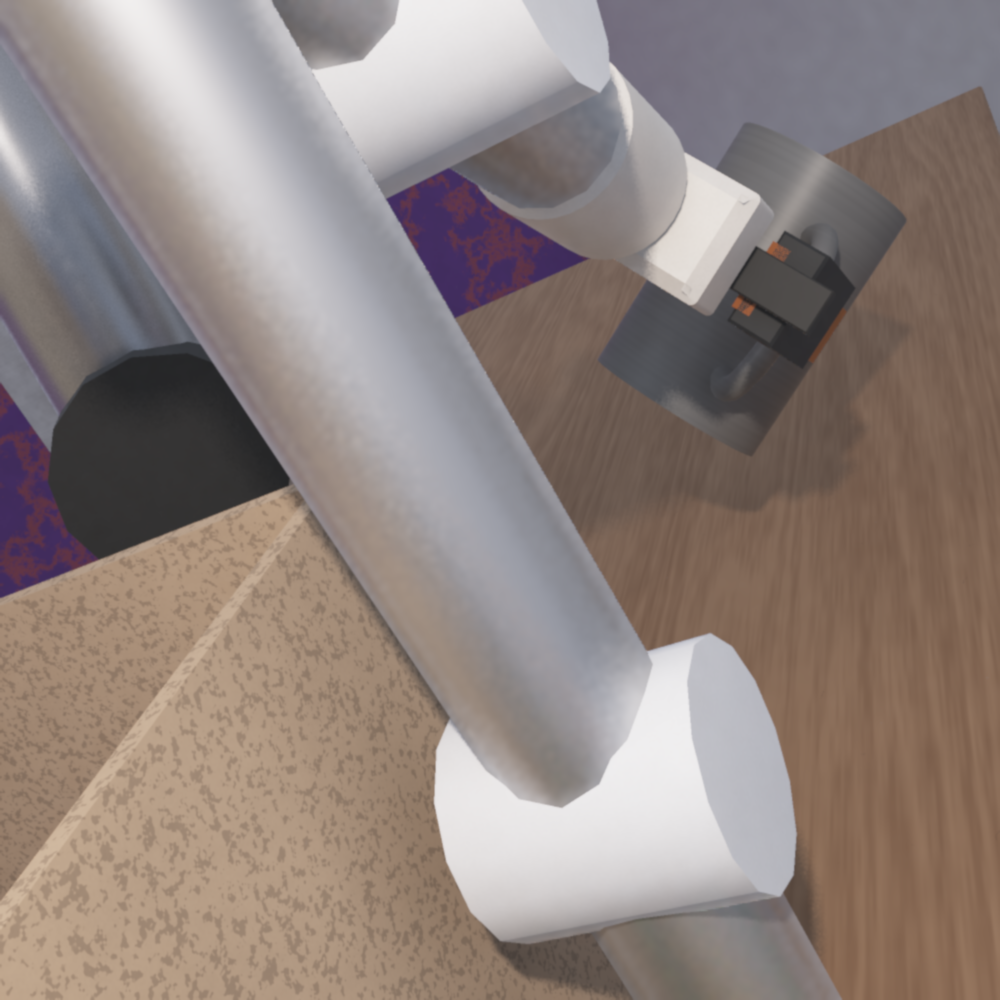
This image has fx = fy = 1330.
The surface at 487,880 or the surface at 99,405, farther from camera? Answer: surface at 99,405
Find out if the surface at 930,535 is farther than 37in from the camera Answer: nope
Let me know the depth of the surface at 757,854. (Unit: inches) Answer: 10.4
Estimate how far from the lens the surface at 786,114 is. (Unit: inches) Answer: 149.1
